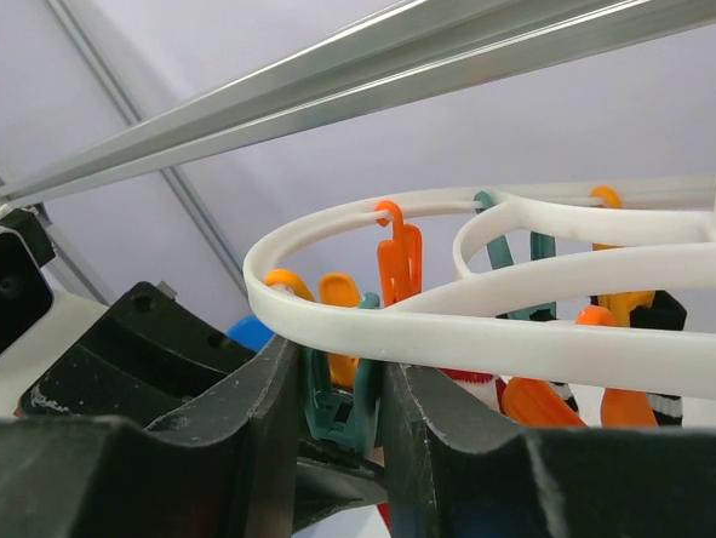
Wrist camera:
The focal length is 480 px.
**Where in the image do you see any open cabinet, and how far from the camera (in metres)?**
I can't find the open cabinet in this picture.

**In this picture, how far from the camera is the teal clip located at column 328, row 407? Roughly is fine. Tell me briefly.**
Close to 0.14 metres.

